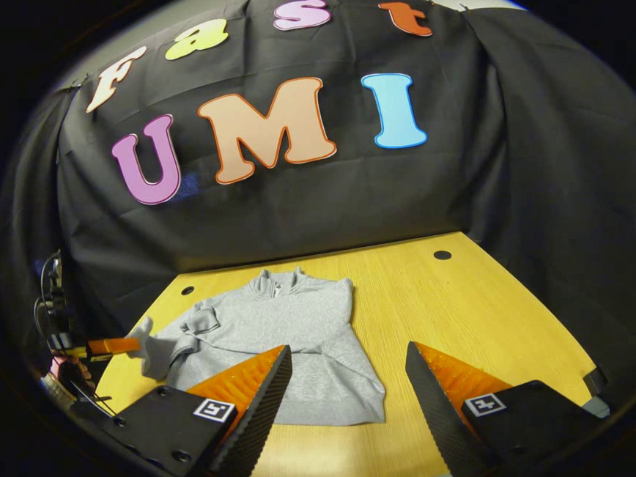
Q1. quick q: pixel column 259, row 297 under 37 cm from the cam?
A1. nope

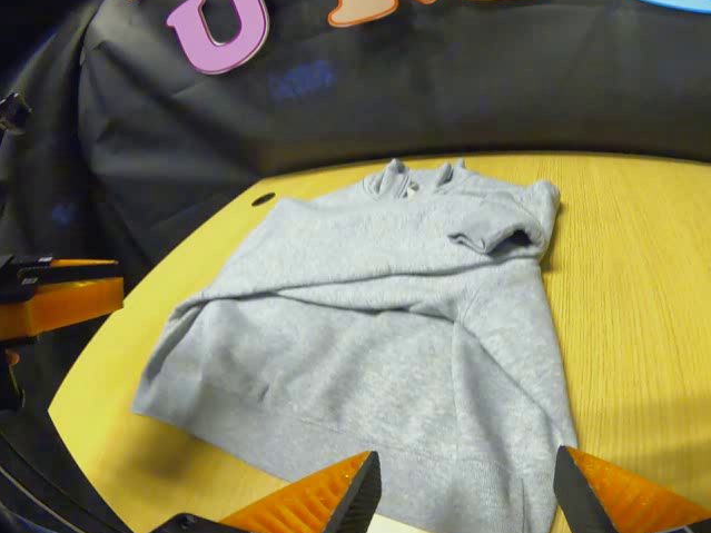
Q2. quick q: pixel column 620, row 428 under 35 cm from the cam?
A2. yep

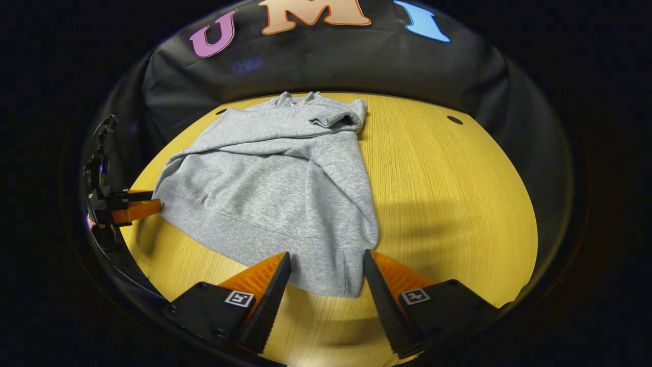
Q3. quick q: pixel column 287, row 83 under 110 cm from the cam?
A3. yep

